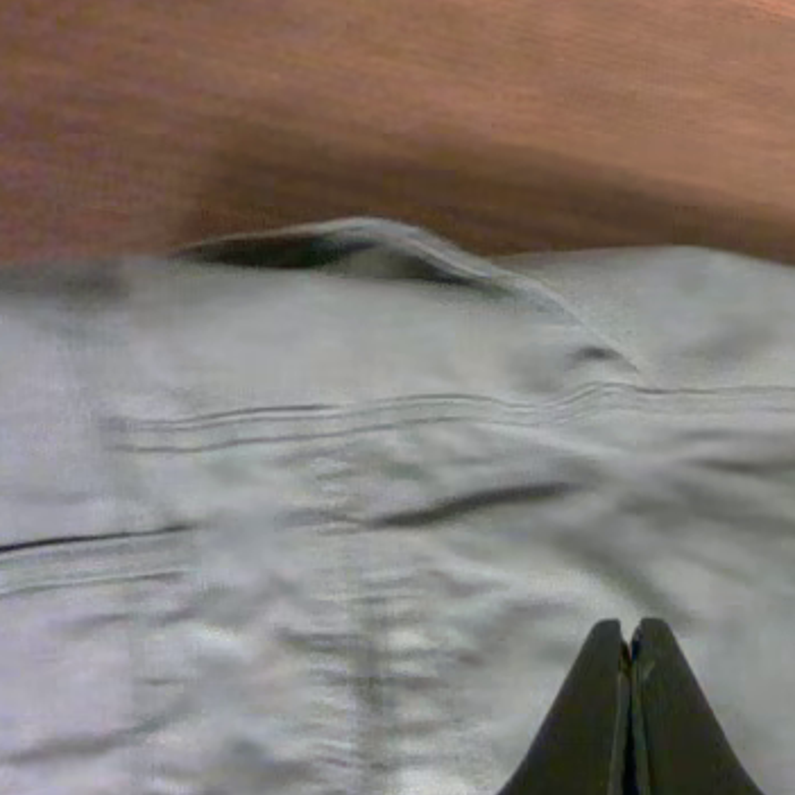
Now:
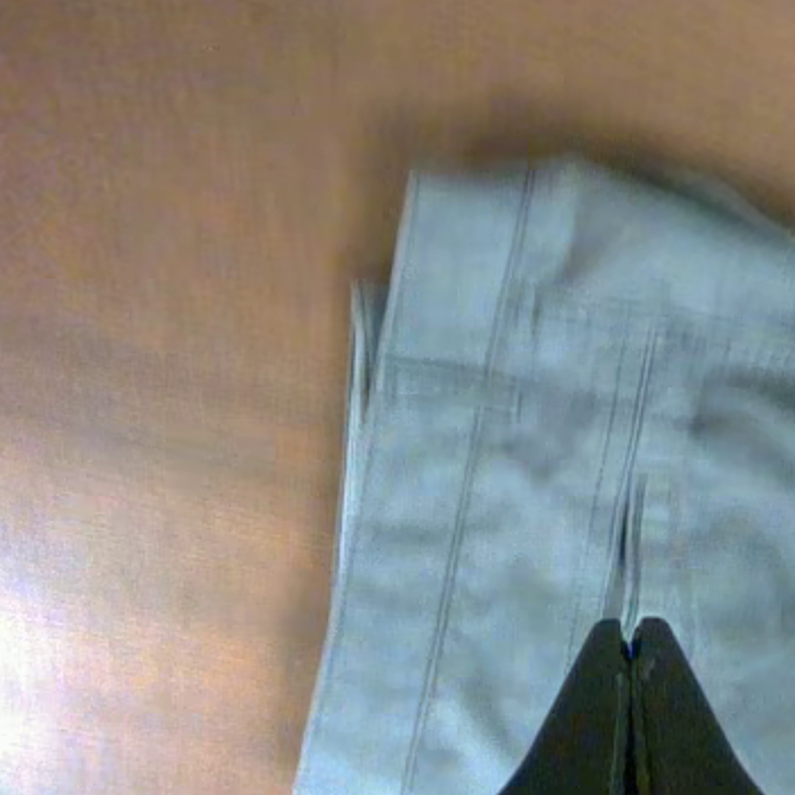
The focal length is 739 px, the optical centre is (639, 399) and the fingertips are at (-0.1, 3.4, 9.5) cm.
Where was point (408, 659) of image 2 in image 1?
out of view
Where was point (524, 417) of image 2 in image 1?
[201, 569]
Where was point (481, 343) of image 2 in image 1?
[89, 504]
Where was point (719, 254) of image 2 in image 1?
[409, 324]
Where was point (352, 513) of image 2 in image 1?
out of view
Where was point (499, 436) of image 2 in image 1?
[167, 604]
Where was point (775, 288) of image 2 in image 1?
[505, 342]
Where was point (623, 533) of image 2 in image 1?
[368, 673]
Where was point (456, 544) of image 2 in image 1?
[136, 747]
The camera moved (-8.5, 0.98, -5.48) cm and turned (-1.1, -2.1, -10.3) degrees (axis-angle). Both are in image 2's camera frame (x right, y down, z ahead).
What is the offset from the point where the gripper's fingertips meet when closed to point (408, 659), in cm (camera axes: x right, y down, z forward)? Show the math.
Same point in image 1: out of view, so can't triangulate
Estimated depth ≈ 27.6 cm
Right of the camera = (x − centre x) × depth ÷ focal length = (408 − 639) × 27.6 ÷ 739 = -8.6 cm
Down from the camera = (y − centre y) × depth ÷ focal length = (659 − 399) × 27.6 ÷ 739 = 9.7 cm
Offset = (right, down, depth) − fingertips = (-8.6, 9.7, 27.6) − (-0.1, 3.4, 9.5) = (-8.5, 6.3, 18.1) cm
Between the fingers? no
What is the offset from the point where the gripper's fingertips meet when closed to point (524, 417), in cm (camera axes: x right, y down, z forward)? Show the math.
Same point in image 1: (201, 569)
Lens distortion: small
With the camera's turn undone = (201, 569) rotated by (1.1, 2.1, 10.3) degrees = (217, 474)
Parallax in x = 217 − 524 = -307 px
Pixels from centre = 217 − 639 = -422 px
Depth = (focal length × move right − pixels from centre × move ahead) ÷ parallax = (739 × (-8.5) − (-422) × (-5.48)) ÷ (-307) = (-6281.5 − 2312.56) ÷ (-307) = -8594.06 ÷ (-307) = 28.0 cm
Right of the camera = (x − centre x) × depth ÷ focal length = (524 − 639) × 28.0 ÷ 739 = -4.4 cm
Down from the camera = (y − centre y) × depth ÷ focal length = (417 − 399) × 28.0 ÷ 739 = 0.7 cm
Offset = (right, down, depth) − fingertips = (-4.4, 0.7, 28.0) − (-0.1, 3.4, 9.5) = (-4.3, -2.7, 18.5) cm
Between the fingers? no
